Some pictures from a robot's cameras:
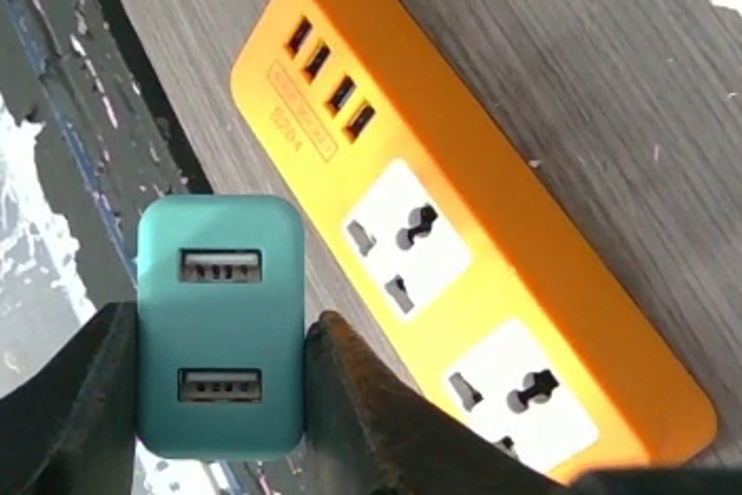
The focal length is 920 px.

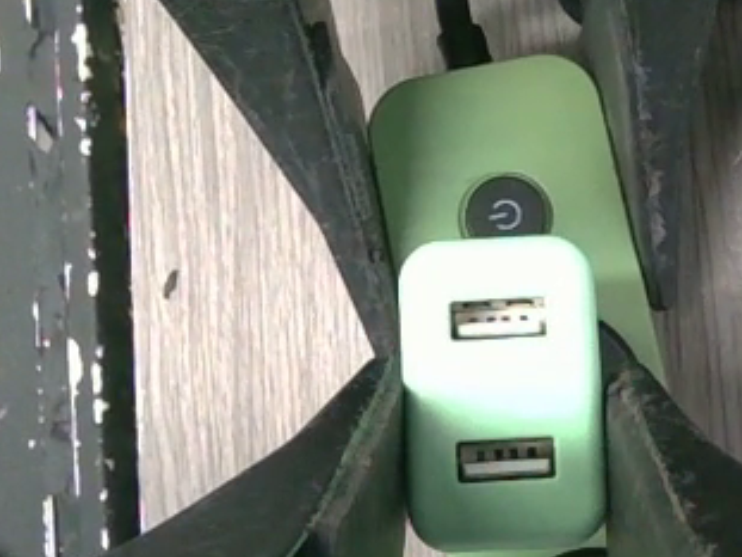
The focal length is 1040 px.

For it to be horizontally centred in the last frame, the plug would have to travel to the left.
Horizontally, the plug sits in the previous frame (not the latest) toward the left.
